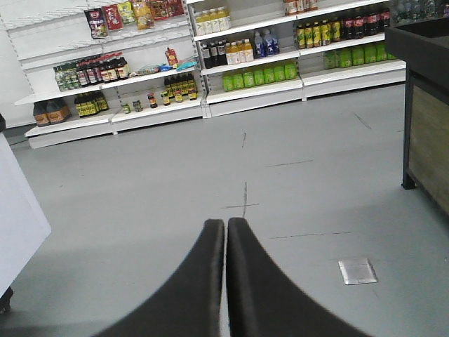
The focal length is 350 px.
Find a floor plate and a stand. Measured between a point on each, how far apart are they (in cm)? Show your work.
Floor plate: pixel (358, 271), depth: about 129.3 cm
Stand: pixel (428, 140), depth: about 137.0 cm
Difference in the image plane: about 57.6 cm
Depth difference = 137.0 - 129.3 = 7.7 cm
Straight-line distance = sqrt(difference in the image plane^2 + depth difference^2) = sqrt(57.6^2 + 7.7^2) = 58.1 cm
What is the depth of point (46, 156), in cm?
323.9
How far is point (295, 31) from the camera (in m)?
3.252
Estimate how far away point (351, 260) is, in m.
1.348
